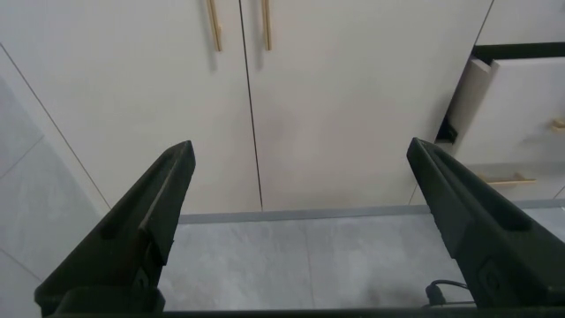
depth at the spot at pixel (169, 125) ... 22.2 inches
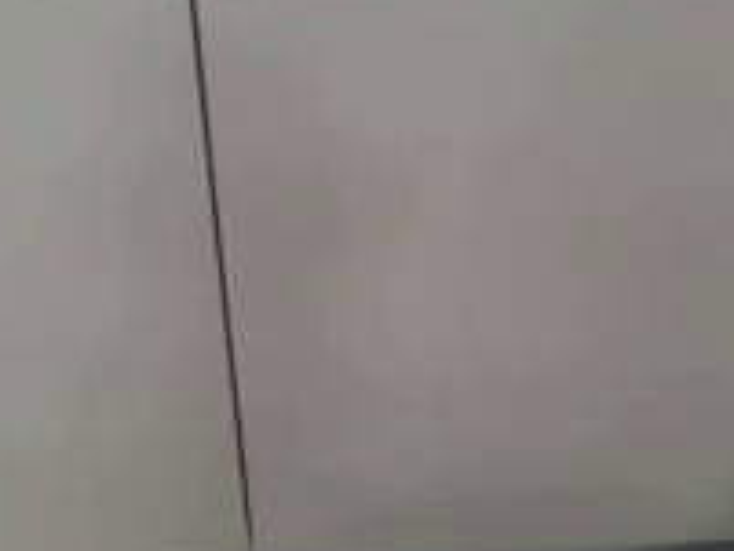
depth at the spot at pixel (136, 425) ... 25.9 inches
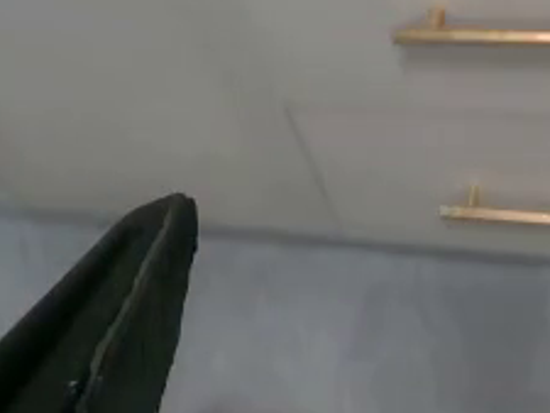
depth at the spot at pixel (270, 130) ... 28.6 inches
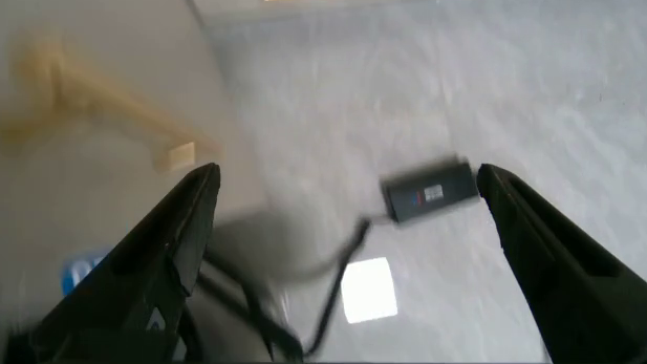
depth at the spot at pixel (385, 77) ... 31.5 inches
